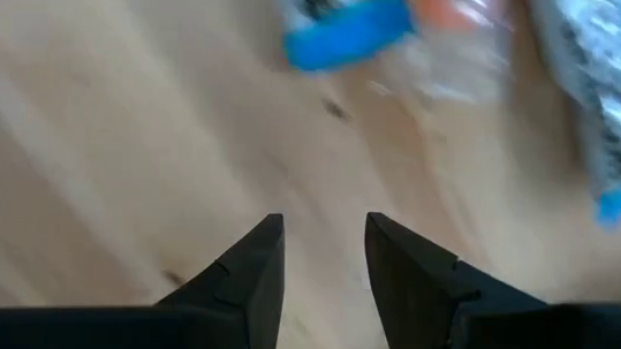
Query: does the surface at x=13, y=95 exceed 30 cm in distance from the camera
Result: No
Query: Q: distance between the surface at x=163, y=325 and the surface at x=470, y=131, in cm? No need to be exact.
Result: 11 cm
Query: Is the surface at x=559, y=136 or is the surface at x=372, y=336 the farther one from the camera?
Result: The surface at x=372, y=336
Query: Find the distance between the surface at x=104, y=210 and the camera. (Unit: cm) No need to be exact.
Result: 13 cm
